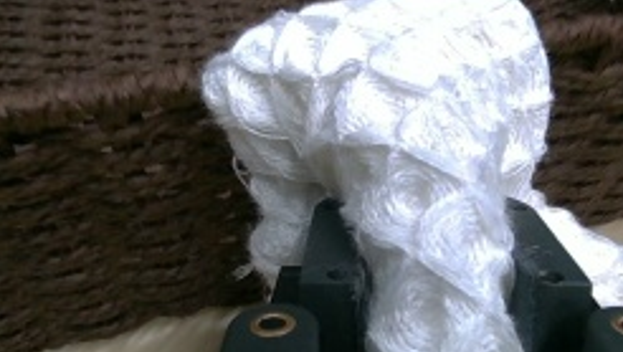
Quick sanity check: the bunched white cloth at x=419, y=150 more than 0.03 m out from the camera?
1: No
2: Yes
2
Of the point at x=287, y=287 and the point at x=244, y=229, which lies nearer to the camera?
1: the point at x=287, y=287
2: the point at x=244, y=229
1
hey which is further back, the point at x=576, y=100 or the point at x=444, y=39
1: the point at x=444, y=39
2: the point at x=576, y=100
2
